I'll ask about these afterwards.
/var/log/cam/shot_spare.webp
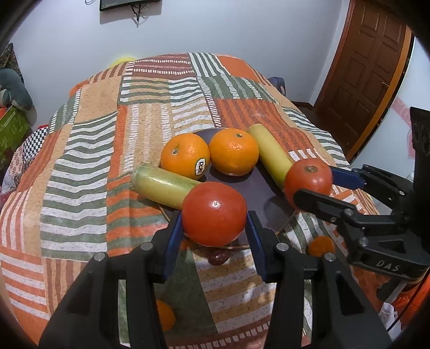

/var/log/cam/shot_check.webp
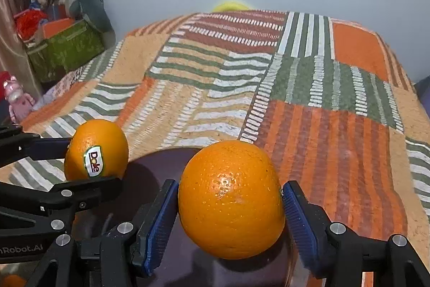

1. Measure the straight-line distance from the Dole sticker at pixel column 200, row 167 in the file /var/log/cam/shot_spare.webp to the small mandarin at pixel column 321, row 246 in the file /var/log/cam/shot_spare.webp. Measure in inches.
~6.8 inches
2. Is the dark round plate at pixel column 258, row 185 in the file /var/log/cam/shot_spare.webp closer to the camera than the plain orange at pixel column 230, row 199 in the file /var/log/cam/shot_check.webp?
no
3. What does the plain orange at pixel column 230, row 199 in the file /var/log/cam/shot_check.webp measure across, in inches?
~2.0 inches
